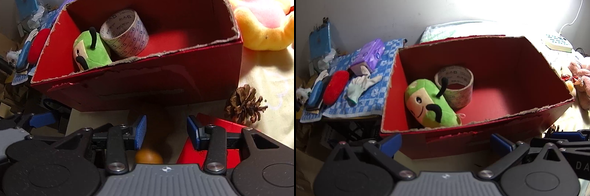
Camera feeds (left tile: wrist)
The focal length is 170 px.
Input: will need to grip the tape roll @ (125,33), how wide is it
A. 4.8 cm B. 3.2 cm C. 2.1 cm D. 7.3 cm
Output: D. 7.3 cm
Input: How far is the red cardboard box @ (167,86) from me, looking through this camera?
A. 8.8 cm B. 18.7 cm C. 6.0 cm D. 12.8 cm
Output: B. 18.7 cm
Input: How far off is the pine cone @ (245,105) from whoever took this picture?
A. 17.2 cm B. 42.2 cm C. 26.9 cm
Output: A. 17.2 cm
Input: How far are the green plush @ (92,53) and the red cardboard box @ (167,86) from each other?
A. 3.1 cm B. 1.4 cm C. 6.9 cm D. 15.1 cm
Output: D. 15.1 cm
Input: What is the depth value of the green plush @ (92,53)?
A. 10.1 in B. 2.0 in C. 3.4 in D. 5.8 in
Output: A. 10.1 in
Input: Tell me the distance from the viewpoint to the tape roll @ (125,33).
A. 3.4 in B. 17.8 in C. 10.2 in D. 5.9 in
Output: C. 10.2 in
